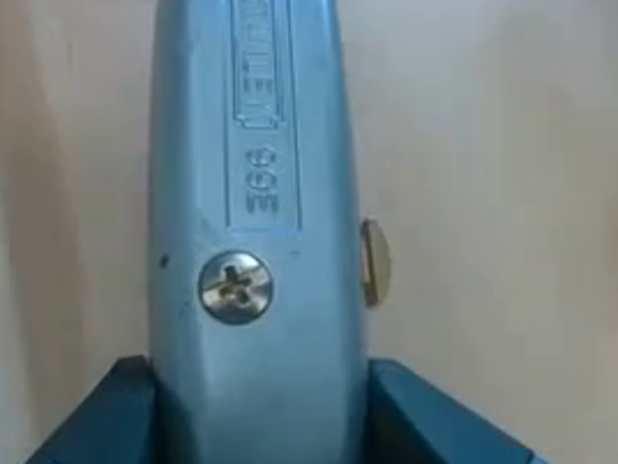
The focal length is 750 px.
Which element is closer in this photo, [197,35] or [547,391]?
[197,35]

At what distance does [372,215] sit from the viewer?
148 mm

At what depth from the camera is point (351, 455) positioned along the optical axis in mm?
93

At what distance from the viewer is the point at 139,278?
5.07 inches

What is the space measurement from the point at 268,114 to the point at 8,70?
61mm

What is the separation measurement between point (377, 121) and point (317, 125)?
5.3 cm

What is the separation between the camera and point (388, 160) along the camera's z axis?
0.506ft

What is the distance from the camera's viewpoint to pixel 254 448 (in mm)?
91

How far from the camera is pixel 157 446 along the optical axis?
0.075 m

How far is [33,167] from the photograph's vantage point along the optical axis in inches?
5.14

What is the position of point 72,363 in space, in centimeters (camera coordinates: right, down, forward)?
(-3.9, 2.2, 12.0)

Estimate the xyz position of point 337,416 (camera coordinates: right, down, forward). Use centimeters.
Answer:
(0.3, 2.3, 9.4)

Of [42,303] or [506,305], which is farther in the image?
[506,305]

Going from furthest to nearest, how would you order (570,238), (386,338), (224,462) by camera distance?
(570,238), (386,338), (224,462)

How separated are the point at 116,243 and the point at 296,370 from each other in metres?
0.051

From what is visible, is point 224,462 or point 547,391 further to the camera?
point 547,391

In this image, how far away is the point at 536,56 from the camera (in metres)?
0.177

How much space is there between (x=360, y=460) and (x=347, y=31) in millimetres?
99

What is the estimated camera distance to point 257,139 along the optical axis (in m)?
0.104

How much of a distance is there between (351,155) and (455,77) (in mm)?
68

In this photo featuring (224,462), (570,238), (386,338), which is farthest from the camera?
(570,238)

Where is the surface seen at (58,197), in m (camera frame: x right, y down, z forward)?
(-0.045, -0.006, 0.130)

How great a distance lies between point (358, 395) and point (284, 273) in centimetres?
1.8
